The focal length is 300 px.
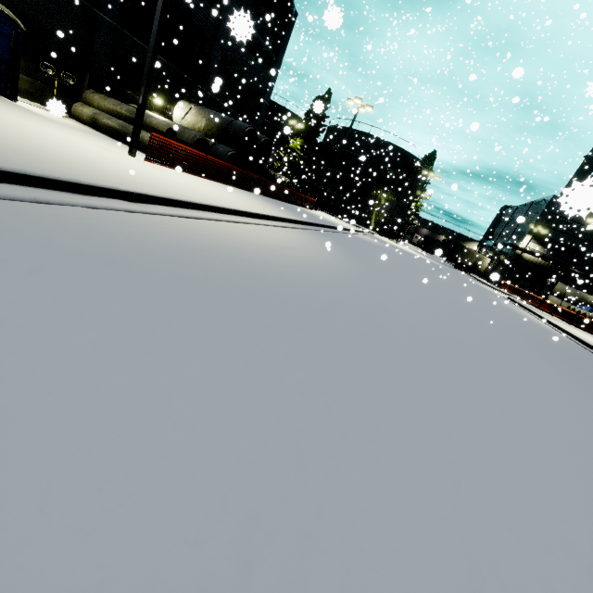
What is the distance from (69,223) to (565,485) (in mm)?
5895

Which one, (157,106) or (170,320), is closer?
(170,320)

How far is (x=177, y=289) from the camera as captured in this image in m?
3.19

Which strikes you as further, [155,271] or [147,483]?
[155,271]

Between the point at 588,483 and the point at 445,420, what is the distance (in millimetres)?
1540

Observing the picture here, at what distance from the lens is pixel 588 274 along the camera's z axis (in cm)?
4275

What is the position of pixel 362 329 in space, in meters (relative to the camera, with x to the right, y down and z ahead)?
(0.98, 0.48, 4.37)

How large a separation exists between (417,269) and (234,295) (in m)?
17.0

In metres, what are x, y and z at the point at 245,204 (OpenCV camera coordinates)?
(-1.82, -3.27, 10.52)

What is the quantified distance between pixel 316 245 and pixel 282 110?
158 ft

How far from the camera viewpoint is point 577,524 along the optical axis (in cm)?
228

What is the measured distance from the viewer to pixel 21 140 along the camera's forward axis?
18.0ft

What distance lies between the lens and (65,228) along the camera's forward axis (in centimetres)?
343

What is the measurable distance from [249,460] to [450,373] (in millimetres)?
3475

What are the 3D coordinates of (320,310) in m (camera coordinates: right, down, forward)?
(0.35, 0.21, 4.36)

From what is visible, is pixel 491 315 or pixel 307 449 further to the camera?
pixel 491 315

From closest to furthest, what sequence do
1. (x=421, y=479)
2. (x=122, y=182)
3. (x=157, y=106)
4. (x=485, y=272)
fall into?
(x=421, y=479) < (x=122, y=182) < (x=157, y=106) < (x=485, y=272)

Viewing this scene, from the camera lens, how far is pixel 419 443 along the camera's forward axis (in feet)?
7.93

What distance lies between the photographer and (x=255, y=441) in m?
1.79

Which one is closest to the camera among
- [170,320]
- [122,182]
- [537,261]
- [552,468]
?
[170,320]

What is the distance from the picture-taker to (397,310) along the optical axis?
20.6ft

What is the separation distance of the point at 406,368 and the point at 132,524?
3.23m

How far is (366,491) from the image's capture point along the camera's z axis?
178 centimetres
